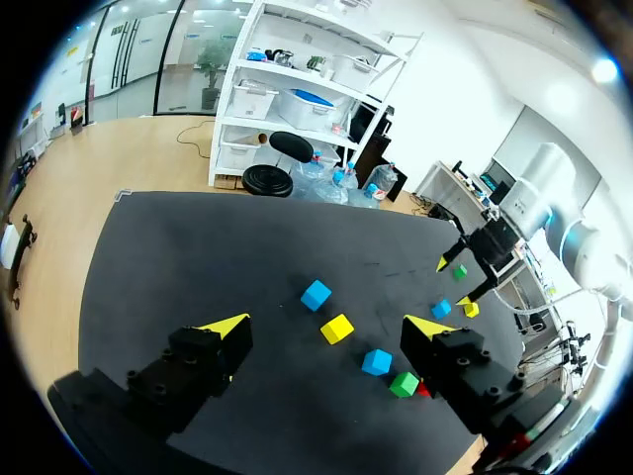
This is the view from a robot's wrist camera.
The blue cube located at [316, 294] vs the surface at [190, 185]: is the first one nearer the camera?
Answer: Yes.
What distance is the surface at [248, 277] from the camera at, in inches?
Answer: About 11.5 in.
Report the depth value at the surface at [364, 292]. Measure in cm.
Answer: About 36.8 cm.
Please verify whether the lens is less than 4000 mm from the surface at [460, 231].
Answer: Yes.
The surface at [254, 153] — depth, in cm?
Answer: About 132.1 cm.
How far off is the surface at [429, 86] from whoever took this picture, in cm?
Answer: About 157.5 cm.
